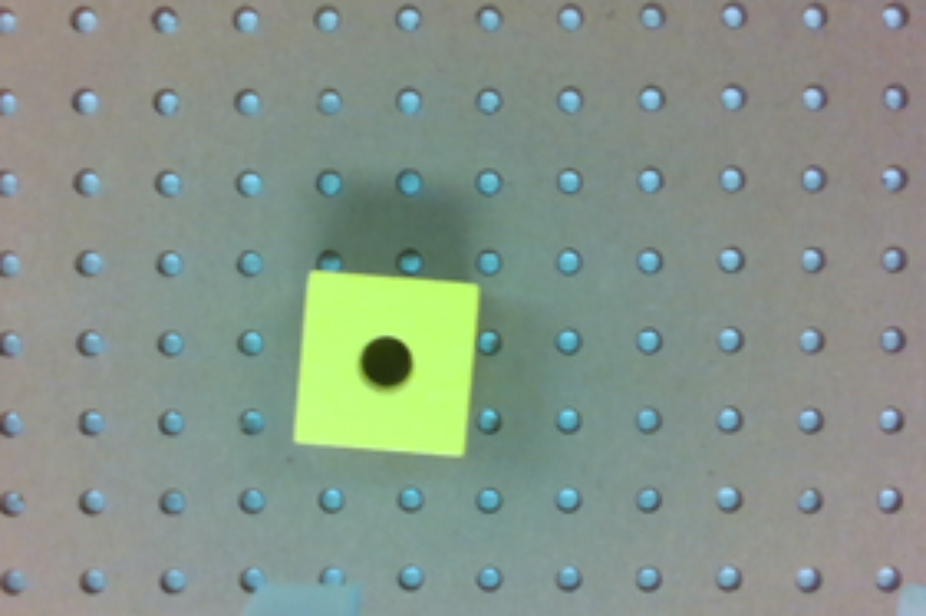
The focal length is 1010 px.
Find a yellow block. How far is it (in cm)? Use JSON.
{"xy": [390, 344], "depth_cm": 30.7}
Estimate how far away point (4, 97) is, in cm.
31.7
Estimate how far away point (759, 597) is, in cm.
31.6
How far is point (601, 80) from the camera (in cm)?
31.3
